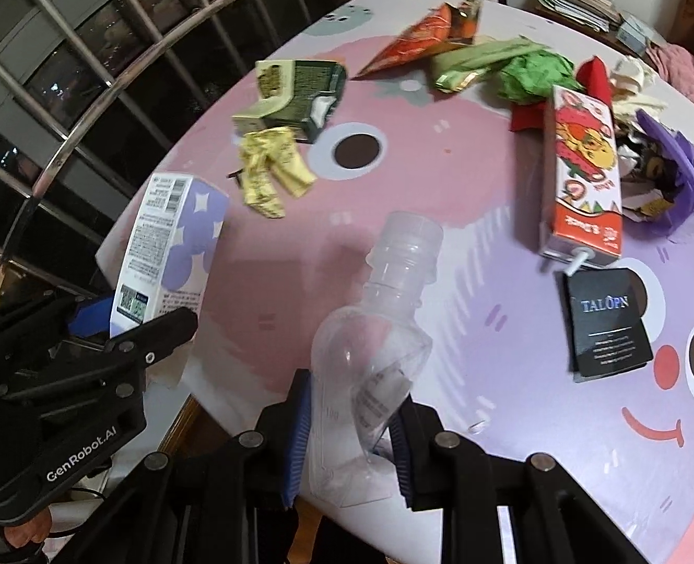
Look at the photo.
Prompt: Is it the spot at <150, 109> or the green box seen at <297, 95> that's farther from the camera?
Response: the spot at <150, 109>

Prompt: What distance is there between the orange snack bag seen at <422, 32> and the green box seen at <297, 95>?
Response: around 5.7 inches

Prompt: Tell me the distance from the camera to the orange snack bag seen at <422, 32>.
Response: around 9.7 inches

Prompt: From the red duck carton seen at <581, 168>, how far is the black card seen at <608, 319>?
Response: around 4.0 inches

Prompt: If I'm looking through this camera, how far away is the black card seen at <608, 319>?
Response: around 6.4 inches

